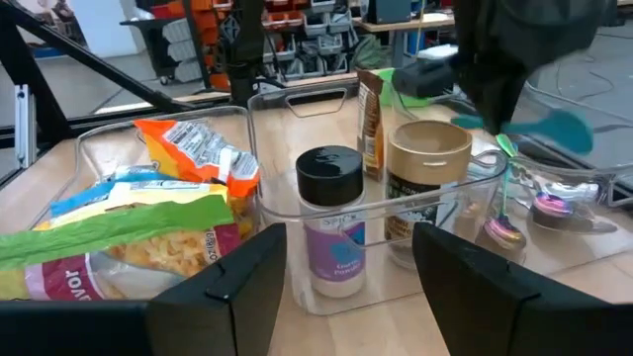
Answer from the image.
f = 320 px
[request] tcp to the tan lid at x=428, y=163 along the approach axis, how far
Roughly is fine.
[reply] roughly 11 centimeters
[request] The black cap at x=330, y=178 — how far ahead of the fingertips along the approach axis? Roughly is fine.
[reply] roughly 9 centimeters
[request] Find the left/right offset of the tan lid at x=428, y=163 relative to the tips of the gripper. Roughly is fine.
[reply] 6 centimeters to the right
